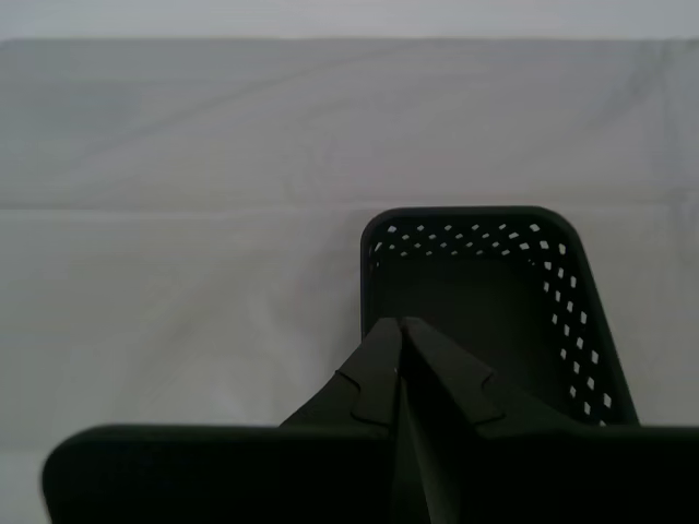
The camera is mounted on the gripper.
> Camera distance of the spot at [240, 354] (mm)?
278 millimeters.
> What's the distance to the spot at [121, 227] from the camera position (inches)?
12.8 inches.
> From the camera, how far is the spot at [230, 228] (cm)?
32.5 centimeters.
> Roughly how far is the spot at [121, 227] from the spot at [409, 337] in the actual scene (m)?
0.307 meters.
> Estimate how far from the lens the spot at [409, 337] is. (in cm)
9.1 centimeters.
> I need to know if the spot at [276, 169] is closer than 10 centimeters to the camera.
No.
